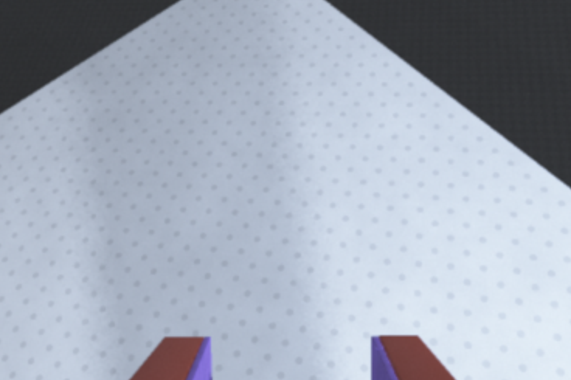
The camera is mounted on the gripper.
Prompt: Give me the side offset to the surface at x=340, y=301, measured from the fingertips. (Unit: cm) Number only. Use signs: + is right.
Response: 4

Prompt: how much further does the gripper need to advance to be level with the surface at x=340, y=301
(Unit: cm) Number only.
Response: 32

